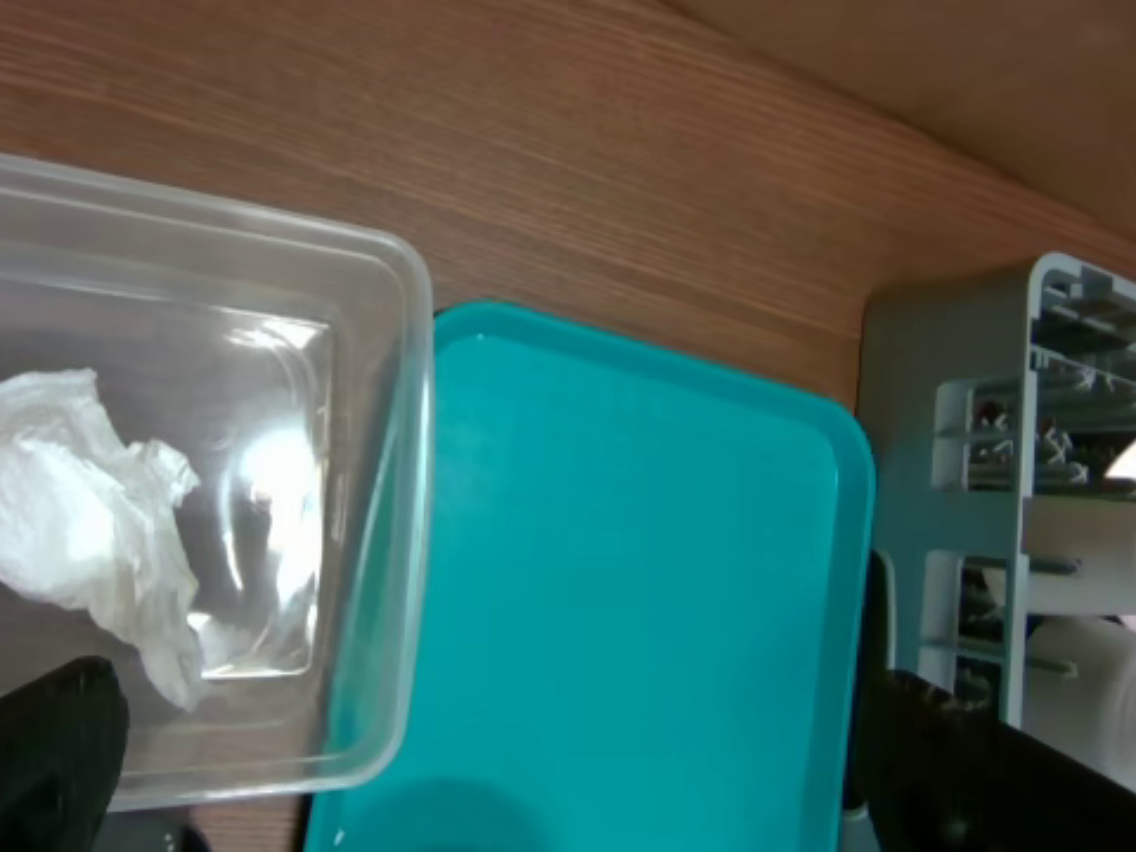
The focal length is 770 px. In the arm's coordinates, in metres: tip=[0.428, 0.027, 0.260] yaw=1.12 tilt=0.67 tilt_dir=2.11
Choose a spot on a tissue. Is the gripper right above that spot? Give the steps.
Tissue: at (22, 483)
Spot straight below the gripper: (253, 554)
Gap right in the image ~ -0.082 m
Gap up in the image ~ 0.029 m
Image right, in the arm's axes = (cos(yaw), sin(yaw)) = (cos(1.12), sin(1.12)) = (0.436, 0.900)
Image up, in the arm's axes = (-sin(yaw), cos(yaw)) = (-0.900, 0.436)
Move = gap right * image right + gap up * image up = -0.082 * (0.436, 0.900) + 0.029 * (-0.900, 0.436) = (-0.062, -0.061) m
Goal = tip + move = (0.428, 0.027) + (-0.062, -0.061) = (0.366, -0.034) m
Length of the move = sqrt((-0.062)**2 + (-0.061)**2) = 0.087 m
Lined up (within 0.02 m)? 0.087 >= 0.02, so no
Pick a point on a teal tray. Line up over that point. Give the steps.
Teal tray: at (652, 528)
Spot straight below the gripper: (253, 554)
Gap right in the image ~ 0.207 m
Gap up in the image ~ 0.009 m
Image right, in the arm's axes = (cos(yaw), sin(yaw)) = (cos(1.12), sin(1.12)) = (0.436, 0.900)
Image up, in the arm's axes = (-sin(yaw), cos(yaw)) = (-0.900, 0.436)
Move = gap right * image right + gap up * image up = 0.207 * (0.436, 0.900) + 0.009 * (-0.900, 0.436) = (0.082, 0.190) m
Goal = tip + move = (0.428, 0.027) + (0.082, 0.190) = (0.510, 0.217) m
Length of the move = sqrt(0.082**2 + 0.190**2) = 0.207 m
Lined up before moving (within 0.02 m)? 0.207 >= 0.02, so no
